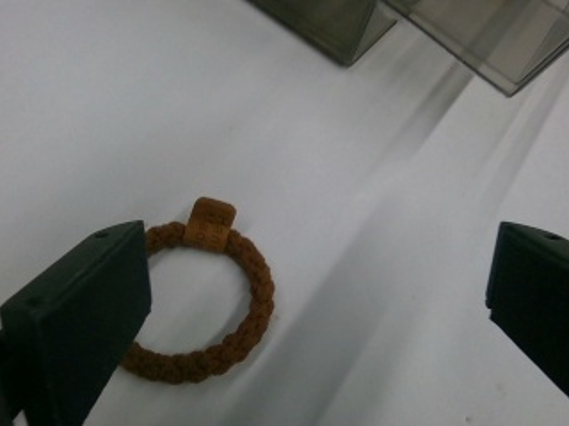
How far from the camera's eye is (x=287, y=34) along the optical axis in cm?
18.4

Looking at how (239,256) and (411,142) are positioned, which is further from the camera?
(411,142)

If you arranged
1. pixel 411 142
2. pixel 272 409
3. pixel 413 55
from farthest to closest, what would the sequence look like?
1. pixel 413 55
2. pixel 411 142
3. pixel 272 409

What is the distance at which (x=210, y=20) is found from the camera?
0.591ft

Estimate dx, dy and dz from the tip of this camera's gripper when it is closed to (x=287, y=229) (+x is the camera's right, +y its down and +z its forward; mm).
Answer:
(-9, -1, 33)

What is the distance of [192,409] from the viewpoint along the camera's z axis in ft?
0.391

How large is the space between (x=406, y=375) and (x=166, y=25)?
176mm

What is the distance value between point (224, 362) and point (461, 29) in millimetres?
139

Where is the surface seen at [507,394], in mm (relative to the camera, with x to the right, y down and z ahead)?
(80, 65, 136)

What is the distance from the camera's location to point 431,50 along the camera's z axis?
0.196 m

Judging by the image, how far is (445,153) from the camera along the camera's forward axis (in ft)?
0.568

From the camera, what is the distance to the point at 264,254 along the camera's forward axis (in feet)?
0.462

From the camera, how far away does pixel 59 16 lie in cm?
16.7

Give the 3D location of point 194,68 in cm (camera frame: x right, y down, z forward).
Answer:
(-3.9, -6.3, 16.8)

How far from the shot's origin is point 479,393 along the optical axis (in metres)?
0.135

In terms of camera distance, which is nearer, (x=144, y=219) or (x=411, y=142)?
(x=144, y=219)

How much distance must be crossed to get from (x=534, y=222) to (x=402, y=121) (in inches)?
2.84

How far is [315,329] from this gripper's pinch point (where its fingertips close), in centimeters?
3.9

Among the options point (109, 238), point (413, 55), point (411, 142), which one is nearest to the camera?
point (109, 238)

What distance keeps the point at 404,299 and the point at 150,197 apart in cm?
10.1

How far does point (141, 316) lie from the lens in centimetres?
8.9

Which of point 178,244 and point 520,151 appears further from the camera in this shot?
point 520,151

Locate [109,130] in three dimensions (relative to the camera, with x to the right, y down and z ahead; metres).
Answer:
(-0.068, -0.032, 0.149)

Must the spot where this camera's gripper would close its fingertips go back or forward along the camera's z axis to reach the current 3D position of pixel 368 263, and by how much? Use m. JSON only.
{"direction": "forward", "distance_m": 0.034}

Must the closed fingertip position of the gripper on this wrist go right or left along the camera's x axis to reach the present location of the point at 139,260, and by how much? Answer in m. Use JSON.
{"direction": "left", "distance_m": 0.043}

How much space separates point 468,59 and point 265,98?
0.081 meters

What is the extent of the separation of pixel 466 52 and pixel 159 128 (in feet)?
0.393
